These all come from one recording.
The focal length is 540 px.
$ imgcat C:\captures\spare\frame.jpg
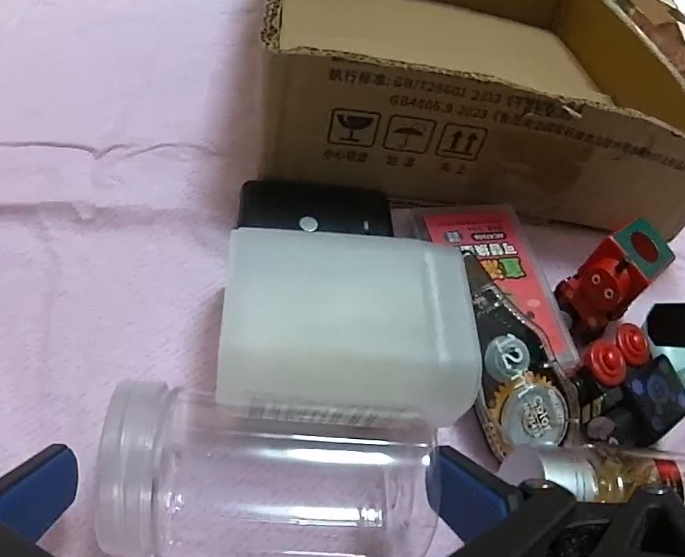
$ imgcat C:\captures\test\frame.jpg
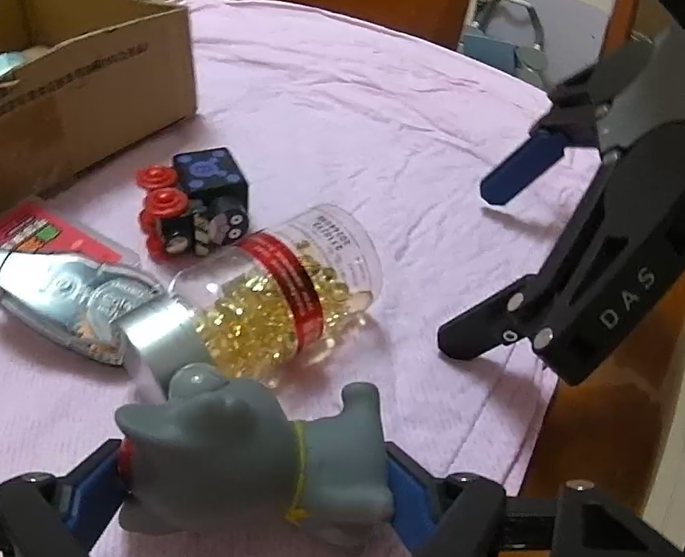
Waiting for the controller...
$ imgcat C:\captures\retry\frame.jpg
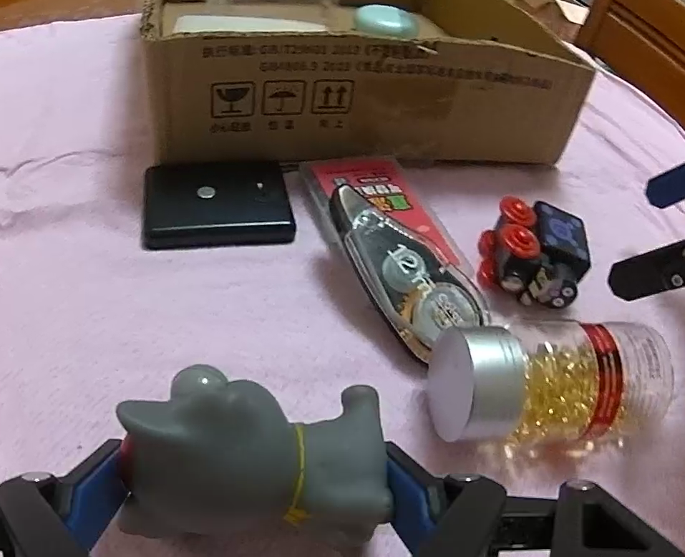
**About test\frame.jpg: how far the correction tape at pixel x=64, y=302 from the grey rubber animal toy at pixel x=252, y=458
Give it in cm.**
11.1

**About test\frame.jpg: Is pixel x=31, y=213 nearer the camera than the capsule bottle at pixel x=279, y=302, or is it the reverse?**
capsule bottle at pixel x=279, y=302

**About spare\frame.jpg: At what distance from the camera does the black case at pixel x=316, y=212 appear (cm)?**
23.5

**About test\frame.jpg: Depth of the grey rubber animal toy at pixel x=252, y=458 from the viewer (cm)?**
11.9

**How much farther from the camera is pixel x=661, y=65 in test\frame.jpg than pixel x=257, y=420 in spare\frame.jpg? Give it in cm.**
3.6

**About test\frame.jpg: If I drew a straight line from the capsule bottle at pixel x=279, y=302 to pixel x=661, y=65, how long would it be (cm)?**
17.2

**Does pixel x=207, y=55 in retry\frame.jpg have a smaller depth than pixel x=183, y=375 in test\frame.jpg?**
No

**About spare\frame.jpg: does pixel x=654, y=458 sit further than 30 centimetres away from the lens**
No

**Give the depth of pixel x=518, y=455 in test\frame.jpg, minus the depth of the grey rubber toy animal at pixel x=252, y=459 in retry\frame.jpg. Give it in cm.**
6.4

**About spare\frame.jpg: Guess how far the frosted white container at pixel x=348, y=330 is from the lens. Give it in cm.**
16.6

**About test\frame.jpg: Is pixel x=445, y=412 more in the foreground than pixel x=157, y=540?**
No

